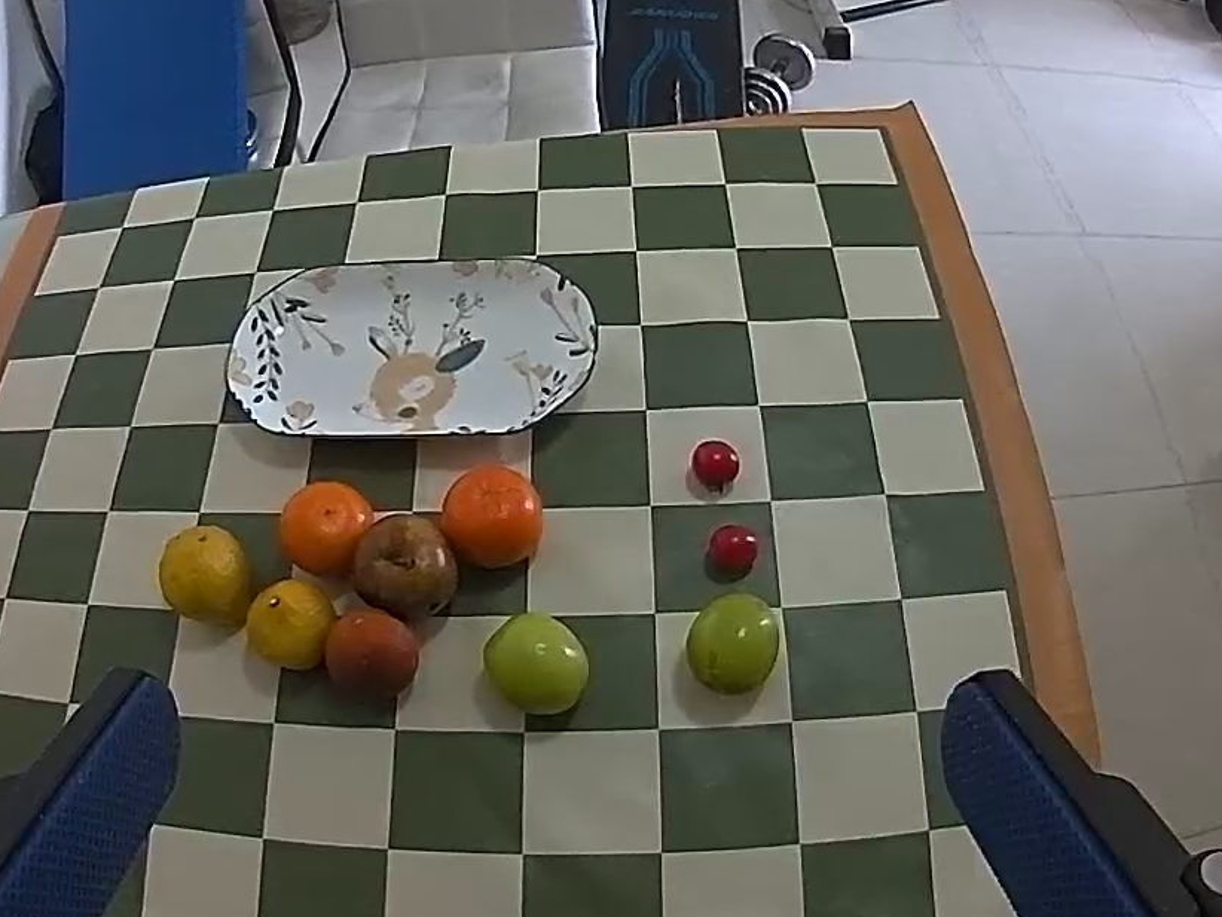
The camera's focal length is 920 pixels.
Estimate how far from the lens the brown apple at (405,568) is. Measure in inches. The depth is 21 in.
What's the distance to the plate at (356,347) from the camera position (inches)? 27 in from the camera.
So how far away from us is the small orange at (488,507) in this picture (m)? Roughly 0.56 m.
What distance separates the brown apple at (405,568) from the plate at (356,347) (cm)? ~22 cm
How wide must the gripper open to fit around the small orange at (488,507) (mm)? Somewhere near 63 mm.
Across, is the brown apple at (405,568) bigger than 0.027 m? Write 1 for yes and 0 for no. 1
